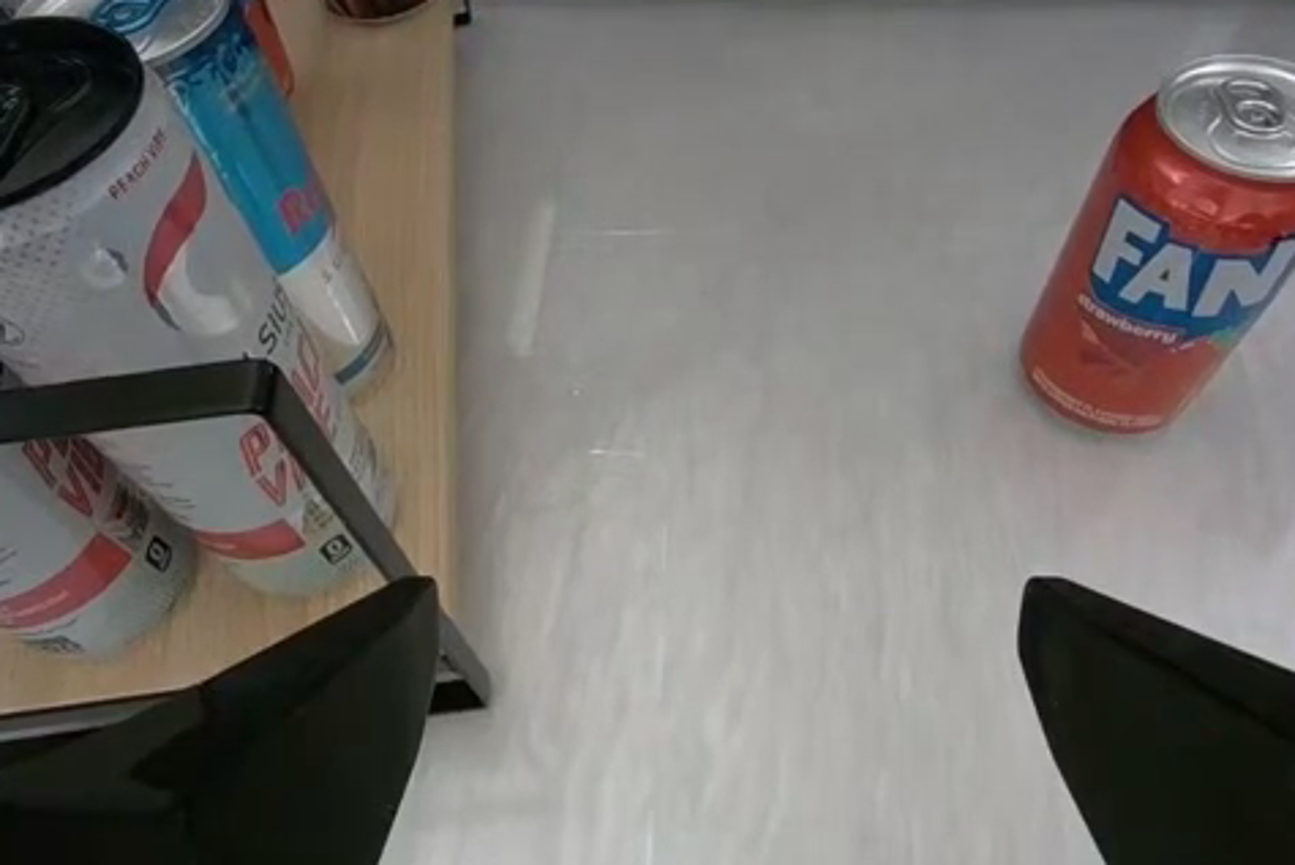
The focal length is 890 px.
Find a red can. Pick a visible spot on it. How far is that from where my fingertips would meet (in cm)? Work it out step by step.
Where the fingertips would meet: pixel (721, 614), depth ≈ 11.0 cm
Red can: pixel (1222, 181), depth ≈ 24.2 cm
Forward = object depth - fingertip depth = 24.2 - 11.0 = 13.2 cm
Right of the fingertips ≈ 15.1 cm
Down from the fingertips ≈ -9.6 cm
Distance = sqrt(forward^2 + right^2 + down^2) = sqrt(13.2^2 + 15.1^2 + (-9.6)^2) = 22.2 cm
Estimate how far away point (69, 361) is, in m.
0.167
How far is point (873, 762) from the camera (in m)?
0.277
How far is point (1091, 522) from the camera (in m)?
0.316
